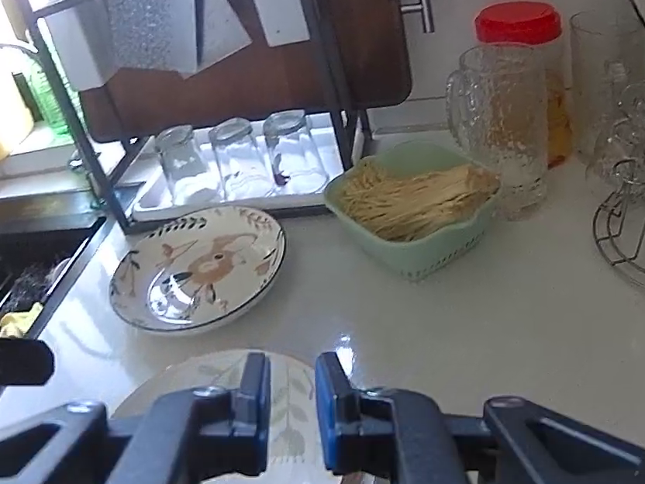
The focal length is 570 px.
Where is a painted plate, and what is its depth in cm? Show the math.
Position in the image: (206, 264)
Opposite edges: (111, 303), (285, 238)
Size in the image = √((285 - 111)² + (303 - 238)²) = 186 px
True size ≈ 18.6 cm
Depth = focal length × true size / size in the image = 570 × 18.6 / 186 = 57.0 cm
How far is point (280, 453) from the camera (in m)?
0.375
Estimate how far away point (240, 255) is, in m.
0.584
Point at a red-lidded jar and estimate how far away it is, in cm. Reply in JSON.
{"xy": [533, 23], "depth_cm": 50.0}
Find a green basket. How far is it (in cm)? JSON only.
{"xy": [417, 257], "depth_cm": 45.7}
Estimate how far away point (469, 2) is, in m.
0.568
